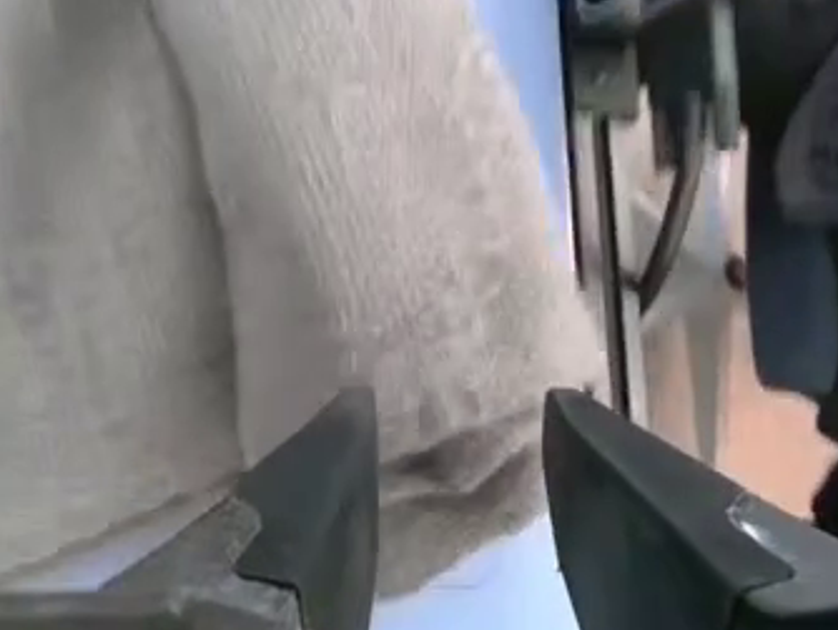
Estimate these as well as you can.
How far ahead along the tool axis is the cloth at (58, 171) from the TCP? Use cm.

5.4 cm

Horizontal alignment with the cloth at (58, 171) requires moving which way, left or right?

left

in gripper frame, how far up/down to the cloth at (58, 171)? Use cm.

2.4 cm up

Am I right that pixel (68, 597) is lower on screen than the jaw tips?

yes

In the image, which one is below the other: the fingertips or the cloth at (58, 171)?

the fingertips

